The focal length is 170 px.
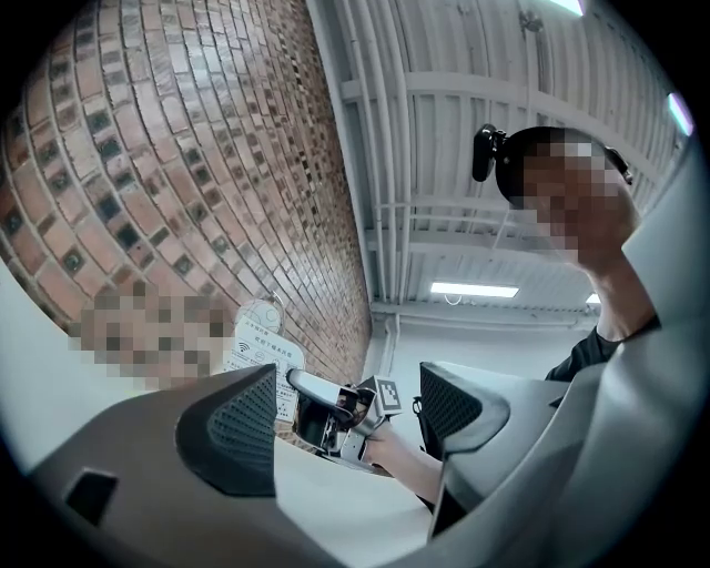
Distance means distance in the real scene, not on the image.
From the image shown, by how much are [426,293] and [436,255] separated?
0.913m

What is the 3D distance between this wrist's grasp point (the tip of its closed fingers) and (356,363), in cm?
248.1

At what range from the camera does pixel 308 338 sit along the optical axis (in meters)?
0.961

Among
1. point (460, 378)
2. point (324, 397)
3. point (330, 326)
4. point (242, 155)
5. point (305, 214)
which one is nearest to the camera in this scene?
point (460, 378)

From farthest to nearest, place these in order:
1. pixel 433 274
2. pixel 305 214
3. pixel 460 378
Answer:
pixel 433 274 → pixel 305 214 → pixel 460 378

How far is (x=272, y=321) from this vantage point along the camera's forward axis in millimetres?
440

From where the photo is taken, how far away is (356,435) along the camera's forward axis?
0.187 m

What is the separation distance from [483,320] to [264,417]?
3.534 meters

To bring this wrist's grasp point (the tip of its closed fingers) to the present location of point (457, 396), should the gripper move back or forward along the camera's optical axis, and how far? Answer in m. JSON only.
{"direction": "back", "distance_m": 0.056}

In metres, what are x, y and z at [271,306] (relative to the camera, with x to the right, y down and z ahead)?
(-0.232, 0.078, 0.456)

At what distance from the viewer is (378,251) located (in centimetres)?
202.0

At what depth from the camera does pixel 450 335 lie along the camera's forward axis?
111.40 inches

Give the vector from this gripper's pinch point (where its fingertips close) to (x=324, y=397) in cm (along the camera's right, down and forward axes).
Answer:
(-4.5, 10.9, 9.1)

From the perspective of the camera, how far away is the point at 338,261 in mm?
1319

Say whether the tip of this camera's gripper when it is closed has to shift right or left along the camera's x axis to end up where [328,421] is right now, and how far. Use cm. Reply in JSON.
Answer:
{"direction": "left", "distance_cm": 4.1}

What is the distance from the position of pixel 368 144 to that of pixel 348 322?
1904 millimetres

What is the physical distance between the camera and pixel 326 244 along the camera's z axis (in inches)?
43.08

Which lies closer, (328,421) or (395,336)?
(328,421)

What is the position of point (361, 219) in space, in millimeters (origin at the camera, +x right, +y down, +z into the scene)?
(107, -660, 1751)

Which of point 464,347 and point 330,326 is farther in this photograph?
point 464,347

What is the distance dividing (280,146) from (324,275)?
0.769m

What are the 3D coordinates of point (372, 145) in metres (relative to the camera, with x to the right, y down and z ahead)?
(0.176, -1.120, 1.171)

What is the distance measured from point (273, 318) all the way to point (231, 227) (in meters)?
0.311

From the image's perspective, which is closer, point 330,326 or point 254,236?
point 254,236

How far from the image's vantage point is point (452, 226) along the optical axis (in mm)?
1951

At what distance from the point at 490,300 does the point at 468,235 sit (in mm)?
1605

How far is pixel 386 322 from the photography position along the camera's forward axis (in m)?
2.890
